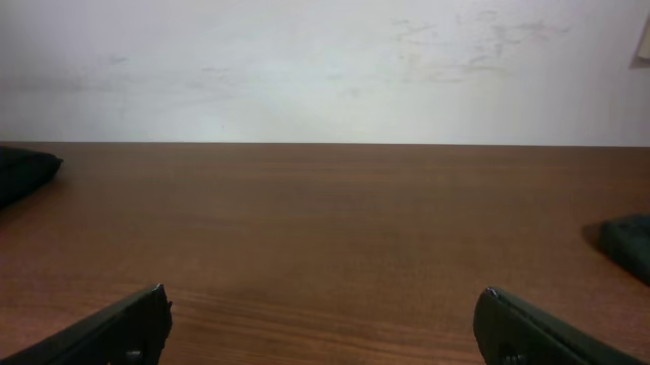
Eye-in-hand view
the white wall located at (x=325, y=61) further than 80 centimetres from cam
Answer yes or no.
No
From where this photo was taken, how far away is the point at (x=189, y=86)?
64.0 centimetres
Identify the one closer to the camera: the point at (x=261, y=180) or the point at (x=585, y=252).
The point at (x=585, y=252)
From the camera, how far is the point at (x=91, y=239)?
41.7 centimetres
